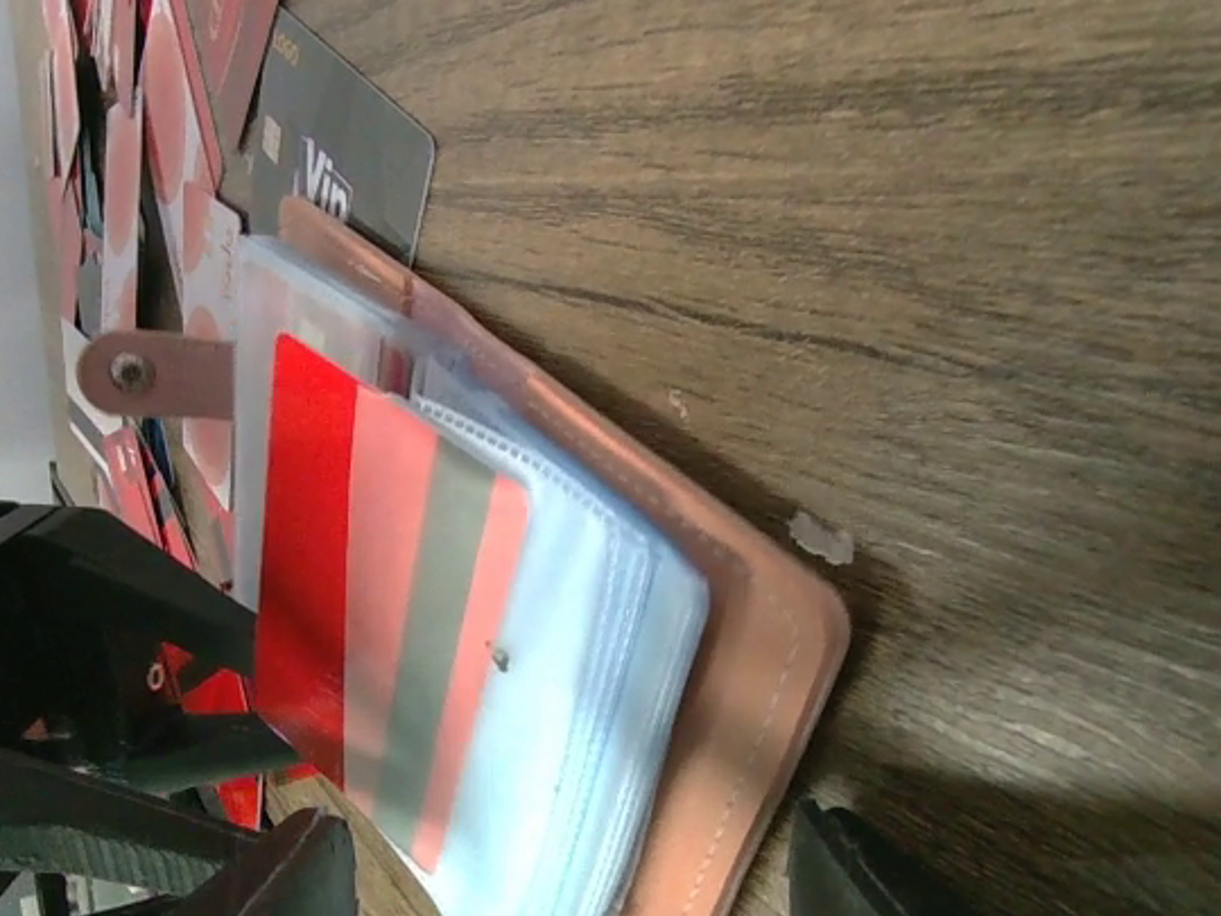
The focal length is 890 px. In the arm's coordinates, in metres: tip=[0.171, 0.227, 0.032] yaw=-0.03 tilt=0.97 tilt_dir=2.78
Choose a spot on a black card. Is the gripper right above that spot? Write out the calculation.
Black card: at (333, 141)
Going straight down, the gripper lands at: (700, 814)
Offset right in the picture: about -0.109 m
Offset up in the picture: about 0.101 m
Picture right, in the arm's axes = (cos(yaw), sin(yaw)) = (cos(-0.03), sin(-0.03)) = (1.000, -0.030)
Picture up, in the arm's axes = (-sin(yaw), cos(yaw)) = (0.030, 1.000)
Move = offset right * picture right + offset up * picture up = -0.109 * (1.000, -0.030) + 0.101 * (0.030, 1.000) = (-0.106, 0.104) m
New position = tip + move = (0.171, 0.227) + (-0.106, 0.104) = (0.065, 0.331) m
Length of the move = sqrt((-0.106)^2 + 0.104^2) = 0.148 m
Lined up (within 0.02 m)? 0.148 >= 0.02, so no
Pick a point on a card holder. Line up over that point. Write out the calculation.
Card holder: at (776, 638)
Going straight down, the gripper lands at: (700, 814)
Offset right in the picture: about 0.010 m
Offset up in the picture: about 0.024 m
Picture right, in the arm's axes = (cos(yaw), sin(yaw)) = (cos(-0.03), sin(-0.03)) = (1.000, -0.030)
Picture up, in the arm's axes = (-sin(yaw), cos(yaw)) = (0.030, 1.000)
Move = offset right * picture right + offset up * picture up = 0.010 * (1.000, -0.030) + 0.024 * (0.030, 1.000) = (0.011, 0.024) m
New position = tip + move = (0.171, 0.227) + (0.011, 0.024) = (0.182, 0.251) m
Length of the move = sqrt(0.011^2 + 0.024^2) = 0.026 m
Lined up before the move (within 0.02 m)? 0.026 >= 0.02, so no
